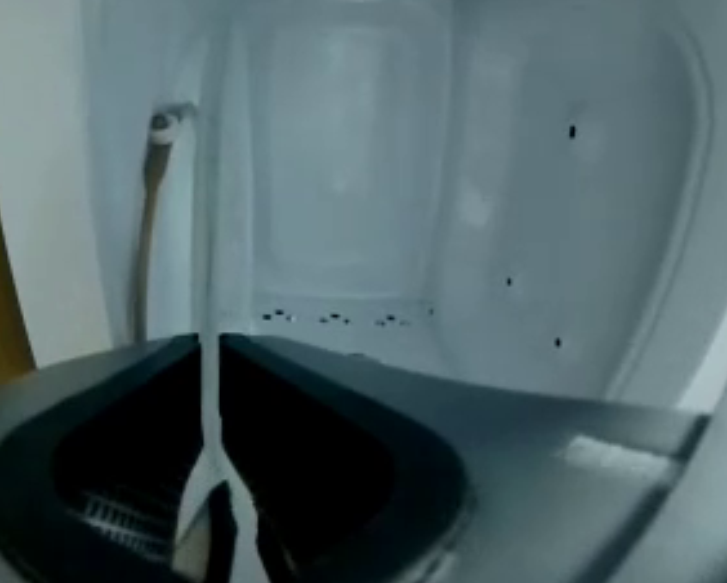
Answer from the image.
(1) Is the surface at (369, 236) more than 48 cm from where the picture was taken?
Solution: no
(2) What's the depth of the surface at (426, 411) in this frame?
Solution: roughly 8.1 cm
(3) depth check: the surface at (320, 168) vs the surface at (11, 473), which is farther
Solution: the surface at (320, 168)
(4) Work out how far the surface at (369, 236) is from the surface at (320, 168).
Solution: roughly 6.8 cm
